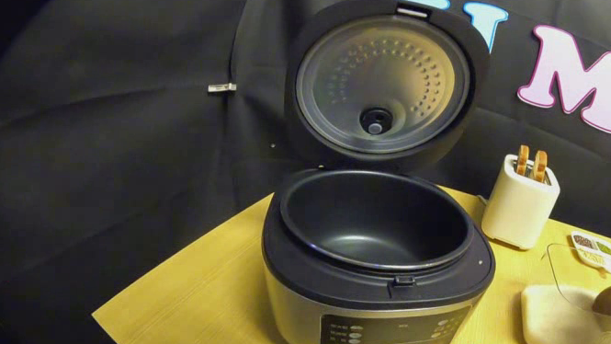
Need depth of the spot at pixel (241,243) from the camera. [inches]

18.7 in

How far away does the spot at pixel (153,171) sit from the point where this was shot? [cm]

79.4 cm

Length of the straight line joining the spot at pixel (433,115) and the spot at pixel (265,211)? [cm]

37.9 cm

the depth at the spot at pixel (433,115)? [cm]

34.8 cm

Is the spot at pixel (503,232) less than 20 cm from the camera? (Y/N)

N

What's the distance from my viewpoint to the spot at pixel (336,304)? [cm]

18.8 cm

